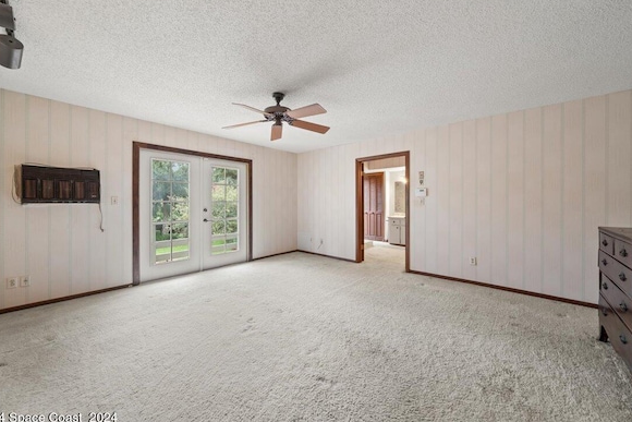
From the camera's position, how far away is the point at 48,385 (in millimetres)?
1737

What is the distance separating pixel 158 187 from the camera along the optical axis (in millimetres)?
4080

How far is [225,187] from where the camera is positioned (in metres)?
5.01

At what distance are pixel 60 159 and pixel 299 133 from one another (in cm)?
328

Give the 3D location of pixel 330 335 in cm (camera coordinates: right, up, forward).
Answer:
(14, -115, 242)

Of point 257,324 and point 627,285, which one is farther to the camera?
point 257,324

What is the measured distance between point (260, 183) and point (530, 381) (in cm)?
498

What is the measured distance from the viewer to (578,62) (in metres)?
2.25

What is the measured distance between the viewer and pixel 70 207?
10.7ft

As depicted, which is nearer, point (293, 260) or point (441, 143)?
point (441, 143)

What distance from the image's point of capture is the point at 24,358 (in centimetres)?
202

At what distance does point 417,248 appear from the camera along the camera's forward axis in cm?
445

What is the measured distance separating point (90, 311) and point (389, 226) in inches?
265

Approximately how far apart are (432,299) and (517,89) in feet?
8.54

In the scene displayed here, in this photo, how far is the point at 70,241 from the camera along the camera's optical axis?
325cm

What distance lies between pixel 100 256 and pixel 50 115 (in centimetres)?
188

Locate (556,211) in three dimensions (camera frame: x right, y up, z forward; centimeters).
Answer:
(302, 0, 326)

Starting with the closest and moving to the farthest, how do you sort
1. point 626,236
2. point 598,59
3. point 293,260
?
point 626,236, point 598,59, point 293,260

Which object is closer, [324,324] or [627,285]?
[627,285]

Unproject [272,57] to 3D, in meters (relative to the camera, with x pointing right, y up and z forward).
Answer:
(-0.37, 1.31, 2.15)

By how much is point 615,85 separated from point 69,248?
259 inches

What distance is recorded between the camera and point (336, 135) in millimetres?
4713

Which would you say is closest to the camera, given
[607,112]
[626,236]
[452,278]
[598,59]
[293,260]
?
[626,236]
